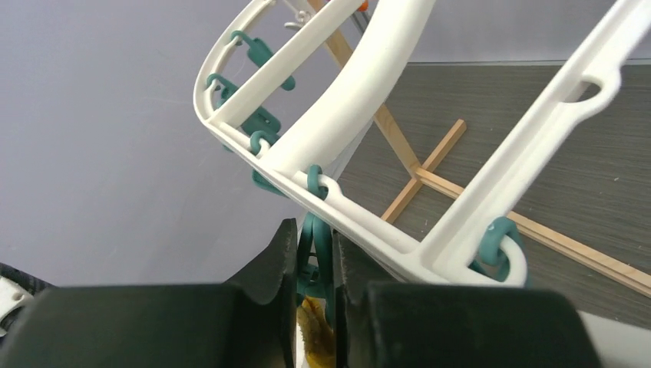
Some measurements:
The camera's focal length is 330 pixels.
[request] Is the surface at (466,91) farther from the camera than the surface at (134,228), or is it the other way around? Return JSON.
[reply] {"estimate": "surface at (466,91)"}
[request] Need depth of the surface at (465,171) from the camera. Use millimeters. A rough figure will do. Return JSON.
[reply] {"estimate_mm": 598}
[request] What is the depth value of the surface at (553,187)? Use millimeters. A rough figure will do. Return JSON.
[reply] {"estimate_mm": 502}
